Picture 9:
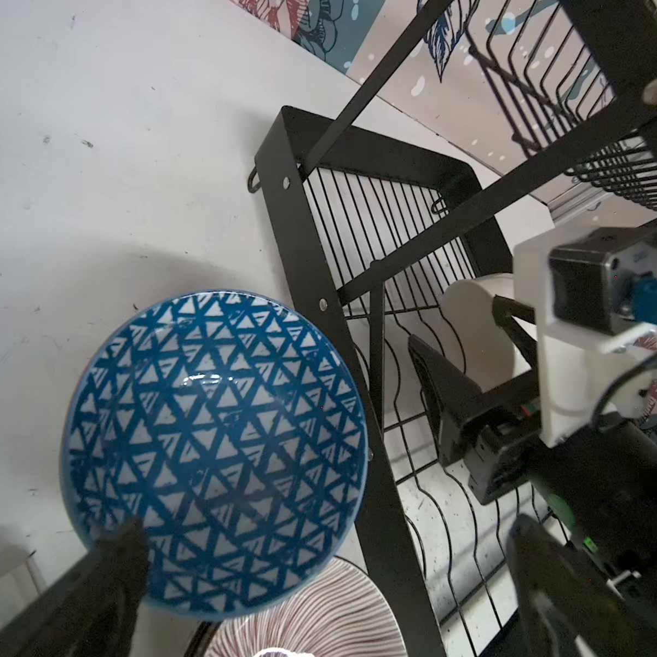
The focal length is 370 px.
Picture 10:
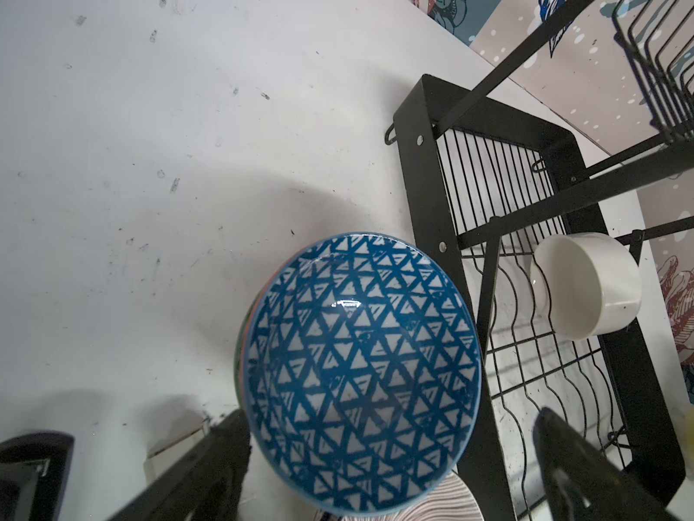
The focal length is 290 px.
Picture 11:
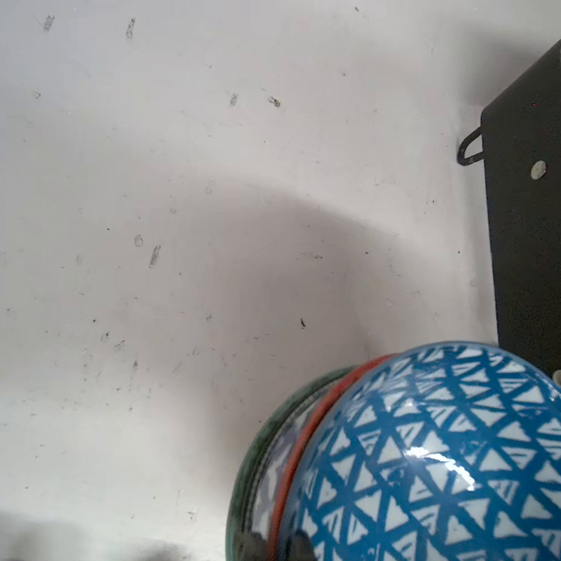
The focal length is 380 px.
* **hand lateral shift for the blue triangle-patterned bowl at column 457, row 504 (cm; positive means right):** 6.7
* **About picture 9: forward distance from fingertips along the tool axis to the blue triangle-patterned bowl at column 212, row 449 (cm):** 7.6
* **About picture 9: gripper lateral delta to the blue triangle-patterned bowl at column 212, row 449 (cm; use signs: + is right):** -5.5
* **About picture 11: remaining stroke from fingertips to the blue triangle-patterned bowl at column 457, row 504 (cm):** 3.5
